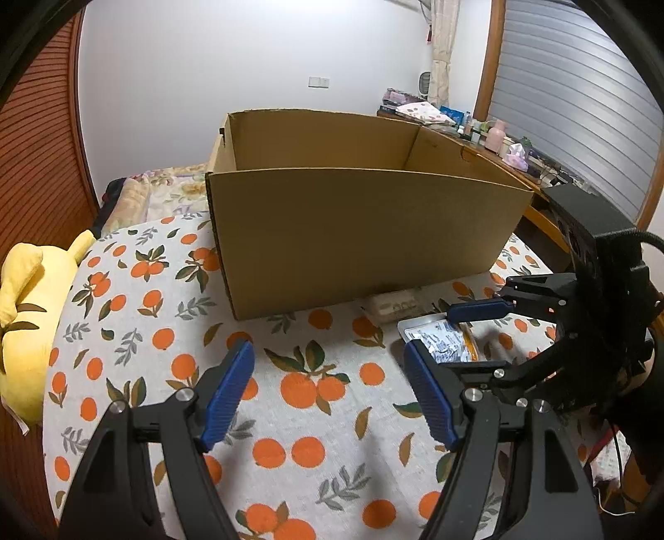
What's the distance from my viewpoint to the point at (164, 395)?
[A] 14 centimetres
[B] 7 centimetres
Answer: A
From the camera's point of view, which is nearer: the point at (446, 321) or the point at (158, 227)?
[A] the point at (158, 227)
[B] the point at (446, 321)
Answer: B
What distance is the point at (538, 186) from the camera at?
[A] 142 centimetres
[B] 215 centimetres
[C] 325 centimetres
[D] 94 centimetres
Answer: D
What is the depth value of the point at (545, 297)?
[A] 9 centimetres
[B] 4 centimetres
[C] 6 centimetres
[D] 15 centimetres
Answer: D
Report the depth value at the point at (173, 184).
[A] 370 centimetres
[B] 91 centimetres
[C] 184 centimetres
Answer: B
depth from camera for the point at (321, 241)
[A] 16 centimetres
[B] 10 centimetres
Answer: A
